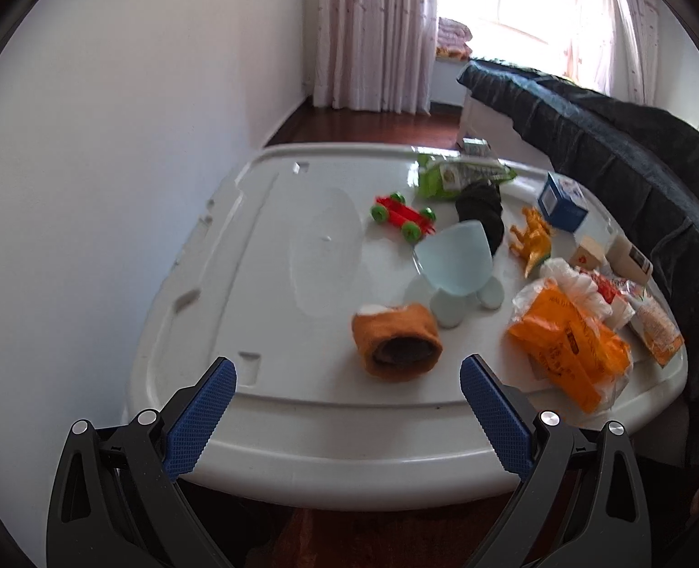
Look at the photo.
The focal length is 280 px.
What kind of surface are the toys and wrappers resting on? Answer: A white plastic tabletop
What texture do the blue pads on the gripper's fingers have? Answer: A fine grid-like texture
What's the camera depth reading for the orange sock at 395,345, in millimeters? Return JSON. Answer: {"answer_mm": 162}
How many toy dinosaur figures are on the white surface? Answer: There is one toy dinosaur figure.
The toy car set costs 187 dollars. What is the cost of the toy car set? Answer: 187 dollars
